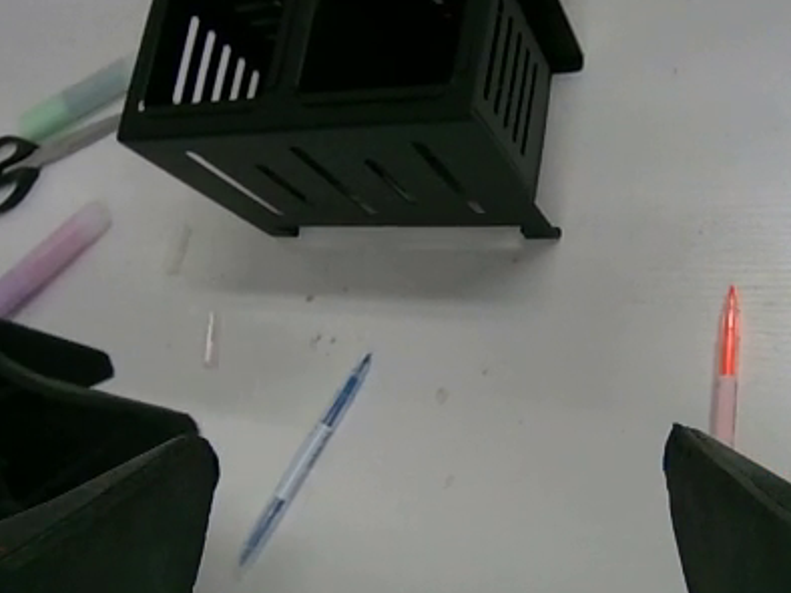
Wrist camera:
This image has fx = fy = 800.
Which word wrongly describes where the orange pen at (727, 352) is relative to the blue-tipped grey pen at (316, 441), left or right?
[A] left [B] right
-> [A]
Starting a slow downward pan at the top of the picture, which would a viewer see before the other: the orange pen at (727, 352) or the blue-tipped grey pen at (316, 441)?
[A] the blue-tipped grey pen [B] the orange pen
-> [B]
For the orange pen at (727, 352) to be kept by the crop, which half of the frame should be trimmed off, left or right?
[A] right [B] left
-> [B]
